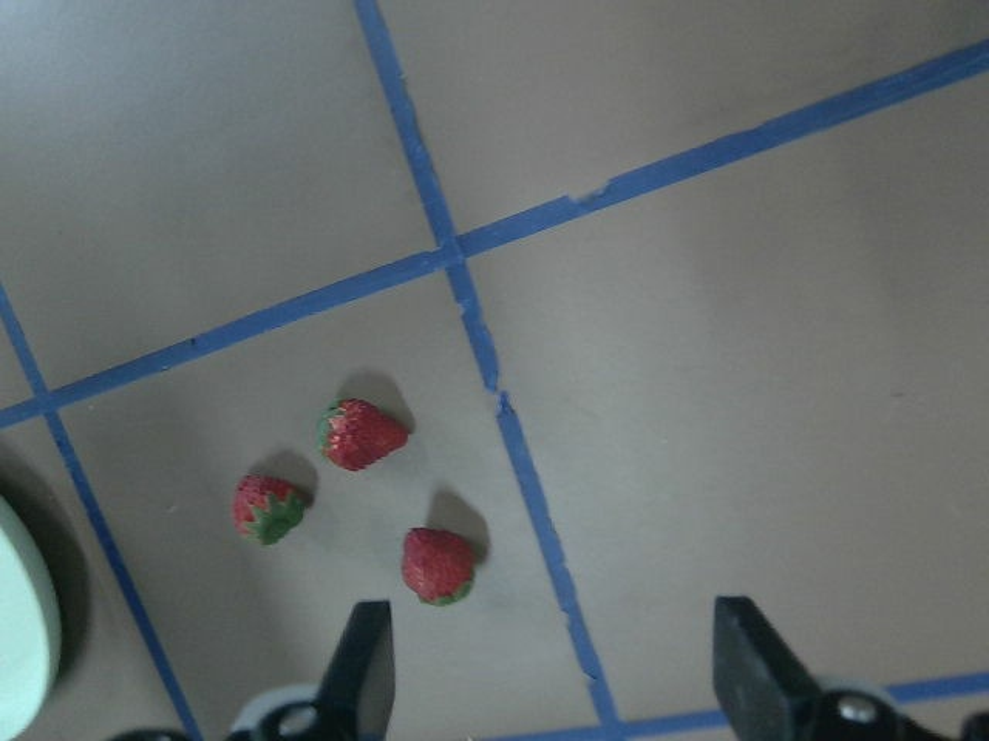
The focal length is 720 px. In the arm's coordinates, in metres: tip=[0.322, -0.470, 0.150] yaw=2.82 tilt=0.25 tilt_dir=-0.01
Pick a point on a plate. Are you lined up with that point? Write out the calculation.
Plate: at (28, 609)
Where the gripper would land: (615, 444)
Gap right in the image ≈ -0.324 m
Gap up in the image ≈ -0.111 m
Image right, in the arm's axes = (cos(yaw), sin(yaw)) = (cos(2.82), sin(2.82)) = (-0.949, 0.316)
Image up, in the arm's axes = (-sin(yaw), cos(yaw)) = (-0.316, -0.949)
Move = gap right × image right + gap up × image up = -0.324 × (-0.949, 0.316) + (-0.111) × (-0.316, -0.949) = (0.343, 0.003) m
New position = tip + move = (0.322, -0.470) + (0.343, 0.003) = (0.665, -0.467) m
Distance to move = √(0.343² + 0.003²) = 0.343 m
Lined up (within 0.02 m)? 0.343 ≥ 0.02, so no
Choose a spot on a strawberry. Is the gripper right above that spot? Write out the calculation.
Strawberry: at (438, 562)
Where the gripper would land: (615, 444)
Gap right in the image ≈ -0.074 m
Gap up in the image ≈ -0.051 m
Image right, in the arm's axes = (cos(yaw), sin(yaw)) = (cos(2.82), sin(2.82)) = (-0.949, 0.316)
Image up, in the arm's axes = (-sin(yaw), cos(yaw)) = (-0.316, -0.949)
Move = gap right × image right + gap up × image up = -0.074 × (-0.949, 0.316) + (-0.051) × (-0.316, -0.949) = (0.086, 0.025) m
New position = tip + move = (0.322, -0.470) + (0.086, 0.025) = (0.408, -0.445) m
Distance to move = √(0.086² + 0.025²) = 0.090 m
Lined up (within 0.02 m)? 0.090 ≥ 0.02, so no
